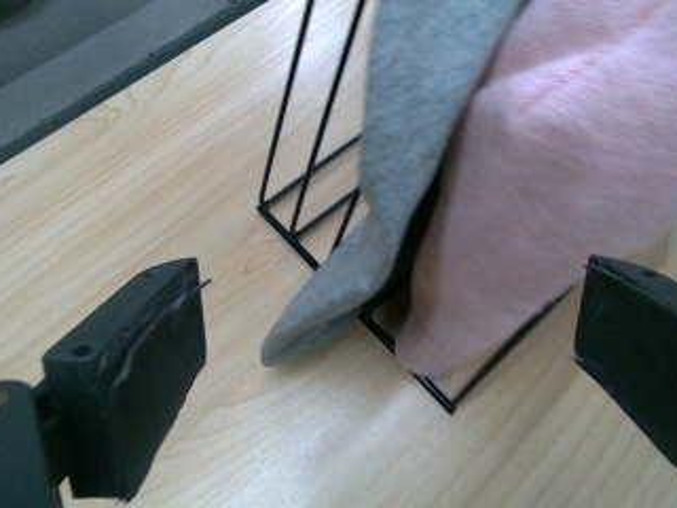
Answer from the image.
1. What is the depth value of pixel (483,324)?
Around 16.9 cm.
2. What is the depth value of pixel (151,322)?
Around 7.2 cm.
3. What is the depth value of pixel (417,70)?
Around 11.9 cm.
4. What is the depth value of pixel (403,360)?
Around 22.1 cm.
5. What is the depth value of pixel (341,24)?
Around 36.2 cm.
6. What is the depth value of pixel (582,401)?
Around 21.9 cm.
